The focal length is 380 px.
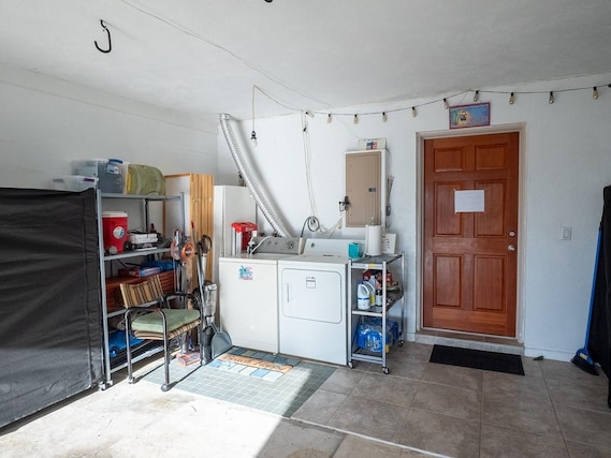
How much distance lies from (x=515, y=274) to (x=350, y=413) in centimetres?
213

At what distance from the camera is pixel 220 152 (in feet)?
15.7

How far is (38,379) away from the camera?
2.53 meters

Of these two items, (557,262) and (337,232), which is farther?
(337,232)

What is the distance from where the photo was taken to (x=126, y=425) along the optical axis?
8.04ft

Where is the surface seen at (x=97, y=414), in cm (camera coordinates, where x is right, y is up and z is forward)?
(-140, -125, 258)

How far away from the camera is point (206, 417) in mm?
2524

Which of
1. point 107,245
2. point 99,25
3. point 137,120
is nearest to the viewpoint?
point 99,25

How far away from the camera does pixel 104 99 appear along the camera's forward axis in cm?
347

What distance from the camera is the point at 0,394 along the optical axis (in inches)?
92.5

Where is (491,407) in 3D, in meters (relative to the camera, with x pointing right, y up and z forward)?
(1.27, -1.22, 2.59)

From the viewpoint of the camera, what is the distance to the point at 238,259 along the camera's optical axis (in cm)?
364

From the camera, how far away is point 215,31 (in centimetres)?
235

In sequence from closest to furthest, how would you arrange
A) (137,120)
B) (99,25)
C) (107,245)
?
(99,25) < (107,245) < (137,120)

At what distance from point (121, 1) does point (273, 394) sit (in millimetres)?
2645

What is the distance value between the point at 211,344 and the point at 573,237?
10.8ft

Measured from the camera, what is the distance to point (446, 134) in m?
3.68

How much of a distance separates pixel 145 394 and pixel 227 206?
6.21 feet

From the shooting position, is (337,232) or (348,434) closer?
(348,434)

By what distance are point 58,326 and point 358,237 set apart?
2.69m

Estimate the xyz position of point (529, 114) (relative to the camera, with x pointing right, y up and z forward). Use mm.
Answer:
(1957, 1001, 3281)

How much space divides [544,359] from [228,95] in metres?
3.75
